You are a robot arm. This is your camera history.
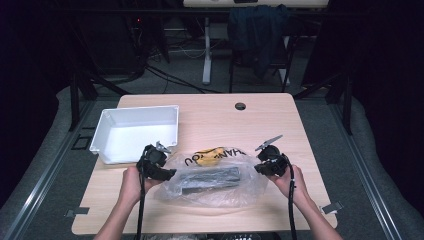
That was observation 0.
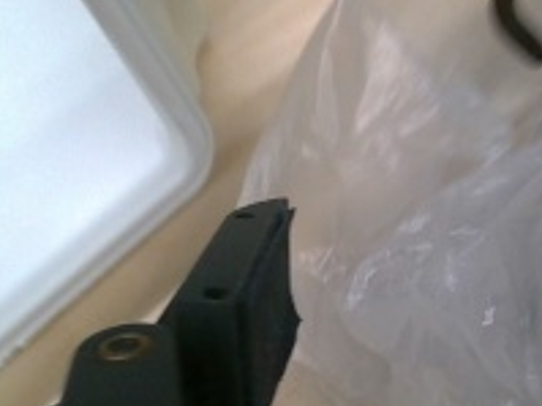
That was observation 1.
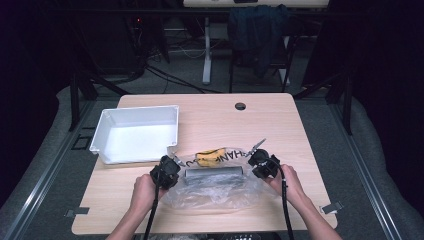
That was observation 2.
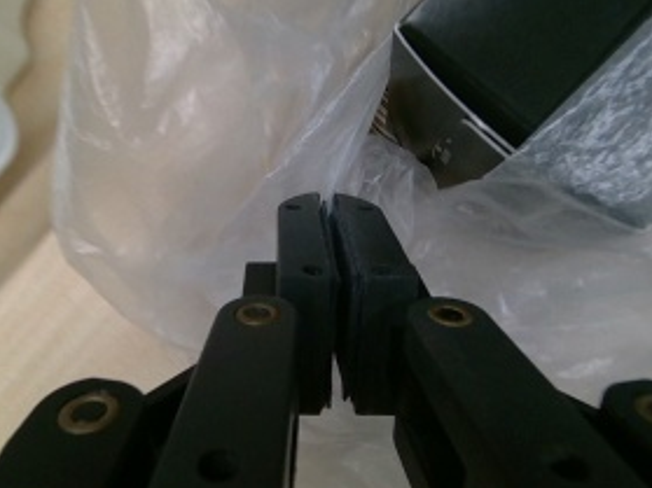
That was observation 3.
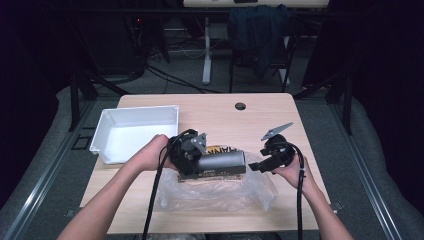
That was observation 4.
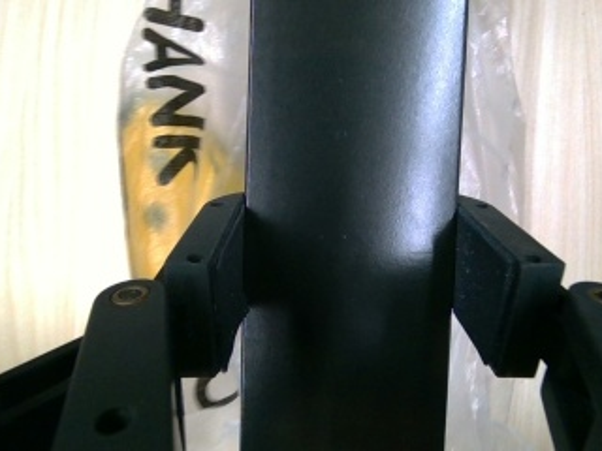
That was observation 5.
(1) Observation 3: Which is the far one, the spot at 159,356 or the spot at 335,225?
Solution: The farther one is the spot at 159,356.
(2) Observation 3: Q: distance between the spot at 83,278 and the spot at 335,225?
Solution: It comes to 8.3 centimeters.
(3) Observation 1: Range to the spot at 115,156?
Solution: Its depth is about 19.5 centimeters.
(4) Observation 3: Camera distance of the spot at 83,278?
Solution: 14.1 centimeters.
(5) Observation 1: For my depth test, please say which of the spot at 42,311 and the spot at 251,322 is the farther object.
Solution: The spot at 42,311 is deeper.
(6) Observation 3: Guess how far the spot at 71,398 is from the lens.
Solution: About 5.9 centimeters.
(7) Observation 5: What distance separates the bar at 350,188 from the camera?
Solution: About 9.2 centimeters.
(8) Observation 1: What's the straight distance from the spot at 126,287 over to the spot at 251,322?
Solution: It comes to 11.1 centimeters.
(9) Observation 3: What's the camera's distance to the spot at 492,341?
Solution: Its depth is about 7.0 centimeters.
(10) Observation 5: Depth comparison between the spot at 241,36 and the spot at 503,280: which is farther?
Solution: the spot at 241,36
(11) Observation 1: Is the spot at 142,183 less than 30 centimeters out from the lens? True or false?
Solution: true
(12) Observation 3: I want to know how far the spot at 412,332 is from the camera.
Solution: About 7.3 centimeters from the camera.
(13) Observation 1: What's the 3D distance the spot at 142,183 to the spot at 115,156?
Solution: Looks like 1.4 centimeters.
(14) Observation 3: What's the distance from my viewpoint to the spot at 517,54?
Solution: It's 10.3 centimeters away.
